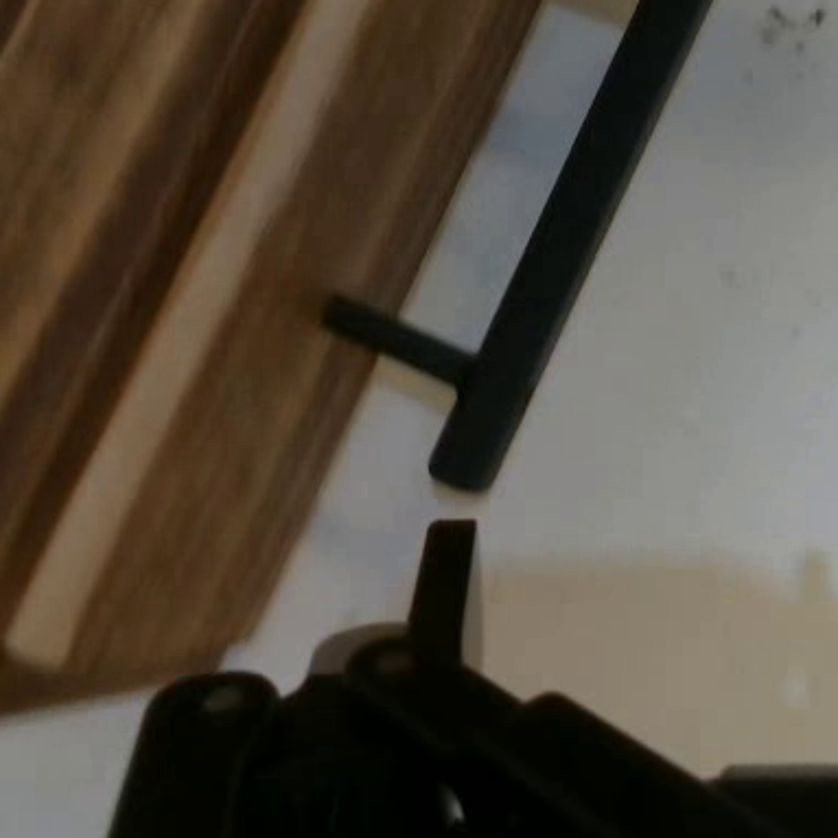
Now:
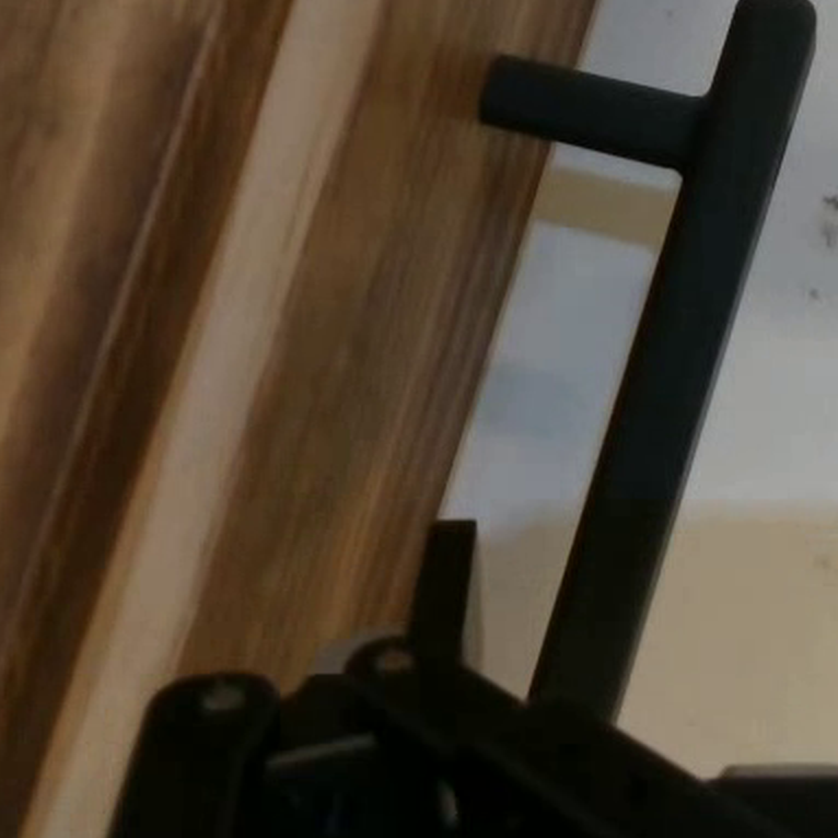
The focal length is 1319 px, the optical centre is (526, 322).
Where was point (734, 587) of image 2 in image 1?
[657, 285]
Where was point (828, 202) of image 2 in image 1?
[770, 12]
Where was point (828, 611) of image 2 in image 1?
[723, 308]
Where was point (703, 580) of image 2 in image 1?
[635, 279]
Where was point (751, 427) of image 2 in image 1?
[687, 172]
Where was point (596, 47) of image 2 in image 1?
out of view
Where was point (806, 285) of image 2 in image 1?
[743, 72]
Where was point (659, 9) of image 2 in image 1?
out of view
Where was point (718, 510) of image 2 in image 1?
[654, 229]
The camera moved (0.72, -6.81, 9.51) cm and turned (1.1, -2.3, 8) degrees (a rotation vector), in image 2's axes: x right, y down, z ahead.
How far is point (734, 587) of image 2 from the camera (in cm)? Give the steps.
Same point in image 1: (657, 285)
Lens distortion: small
With the camera's turn undone = (657, 285) rotated by (-1.1, 2.3, -8) degrees = (706, 288)
Parallax in y = 288 - 587 = -299 px
Pixels from centre = 288 - 322 = -34 px
Depth = (focal length * move down - pixels from centre * move ahead) / parallax = (1319 * (-6.81) - (-34) * 9.51) / (-299) = (-8982.39 - (-323.34)) / (-299) = -8659.05 / (-299) = 29.0 cm
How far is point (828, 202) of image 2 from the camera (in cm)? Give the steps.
Same point in image 1: (770, 12)
Lens distortion: small
With the camera's turn undone = (770, 12) rotated by (-1.1, 2.3, -8) degrees = (780, 2)
Parallax in y = 2 - 202 = -200 px
Pixels from centre = 2 - 322 = -320 px
Depth = (focal length * move down - pixels from centre * move ahead) / parallax = (1319 * (-6.81) - (-320) * 9.51) / (-200) = (-8982.39 - (-3043.2)) / (-200) = -5939.19 / (-200) = 29.7 cm
